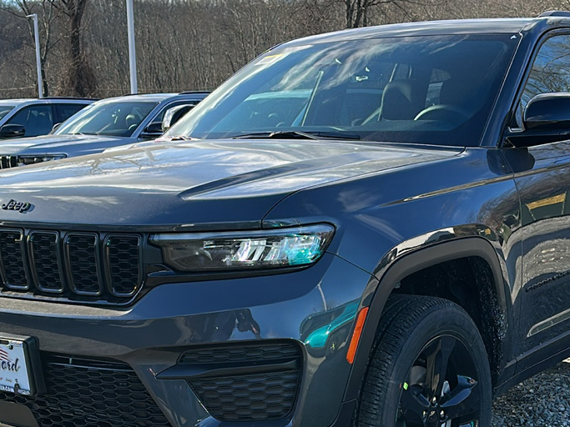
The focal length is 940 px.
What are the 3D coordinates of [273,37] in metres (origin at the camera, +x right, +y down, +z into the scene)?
(-0.85, -13.42, 72.51)

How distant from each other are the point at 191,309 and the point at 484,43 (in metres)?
2.06

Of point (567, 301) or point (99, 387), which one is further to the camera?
point (567, 301)

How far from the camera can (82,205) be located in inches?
109

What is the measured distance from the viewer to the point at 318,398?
260cm

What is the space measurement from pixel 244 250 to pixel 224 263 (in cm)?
6

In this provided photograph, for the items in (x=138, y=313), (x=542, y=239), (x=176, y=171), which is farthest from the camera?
(x=542, y=239)

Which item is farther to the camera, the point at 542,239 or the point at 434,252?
the point at 542,239

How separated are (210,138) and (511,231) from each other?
1.40 metres

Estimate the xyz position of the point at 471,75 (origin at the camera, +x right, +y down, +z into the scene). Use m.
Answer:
(0.76, -0.56, 3.80)

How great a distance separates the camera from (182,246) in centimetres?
260

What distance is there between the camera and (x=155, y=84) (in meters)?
80.9

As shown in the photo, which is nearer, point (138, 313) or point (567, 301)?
point (138, 313)

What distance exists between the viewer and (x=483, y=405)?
10.6ft

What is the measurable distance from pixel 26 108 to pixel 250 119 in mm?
9766

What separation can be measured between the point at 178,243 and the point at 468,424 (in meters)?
1.30

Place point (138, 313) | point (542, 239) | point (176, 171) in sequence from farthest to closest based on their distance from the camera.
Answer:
point (542, 239), point (176, 171), point (138, 313)

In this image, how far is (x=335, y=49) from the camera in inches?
172

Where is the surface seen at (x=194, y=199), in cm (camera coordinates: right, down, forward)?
(-25, -4, 266)

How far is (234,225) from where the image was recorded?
8.45 feet

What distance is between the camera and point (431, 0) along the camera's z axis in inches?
1592

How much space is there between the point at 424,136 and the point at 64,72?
1379 inches

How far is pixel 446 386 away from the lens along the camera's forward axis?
10.4 ft
